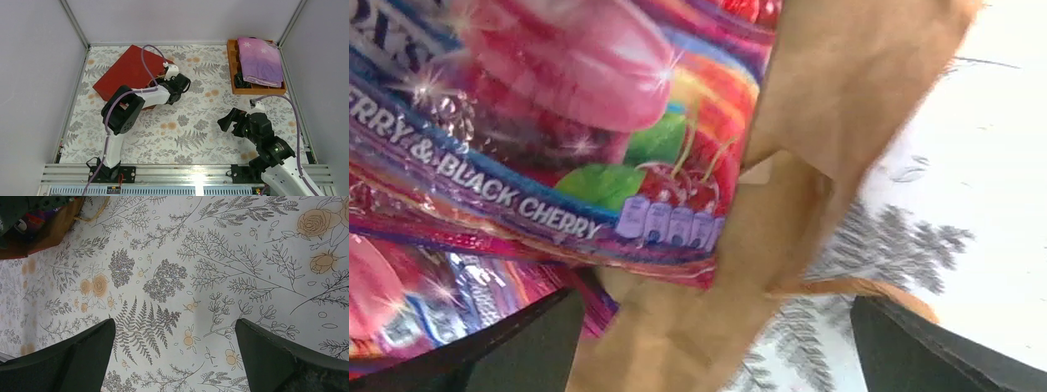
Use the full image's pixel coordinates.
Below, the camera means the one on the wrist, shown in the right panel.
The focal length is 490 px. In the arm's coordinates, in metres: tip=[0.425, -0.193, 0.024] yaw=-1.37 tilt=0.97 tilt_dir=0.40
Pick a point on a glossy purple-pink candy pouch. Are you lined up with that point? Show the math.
Glossy purple-pink candy pouch: at (550, 84)
Going straight down, the gripper lands at: (721, 300)
Gap right in the picture ≈ -0.022 m
Gap up in the picture ≈ 0.050 m
Picture right, in the arm's axes = (cos(yaw), sin(yaw)) = (cos(-1.37), sin(-1.37)) = (0.199, -0.980)
Picture up, in the arm's axes = (-sin(yaw), cos(yaw)) = (0.980, 0.199)
Move = gap right × picture right + gap up × picture up = -0.022 × (0.199, -0.980) + 0.050 × (0.980, 0.199) = (0.045, 0.032) m
New position = tip + move = (0.425, -0.193) + (0.045, 0.032) = (0.470, -0.161) m
Length of the move = √(0.045² + 0.032²) = 0.055 m
Lined up (within 0.02 m)? 0.055 ≥ 0.02, so no
